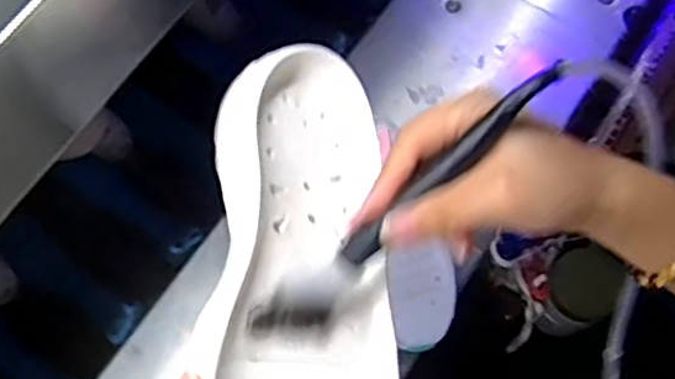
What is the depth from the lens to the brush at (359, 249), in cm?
32.8
